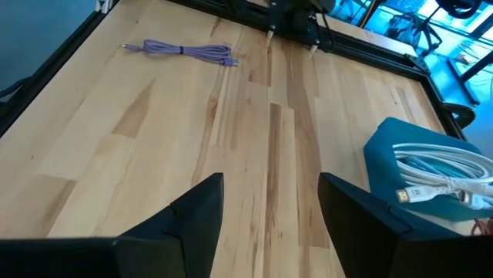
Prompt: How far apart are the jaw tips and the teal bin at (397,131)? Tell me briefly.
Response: About 35.2cm from the teal bin.

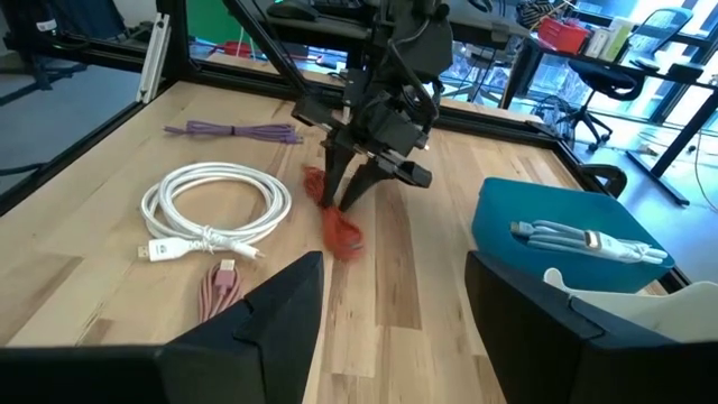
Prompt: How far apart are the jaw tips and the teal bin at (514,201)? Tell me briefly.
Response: About 38.5cm from the teal bin.

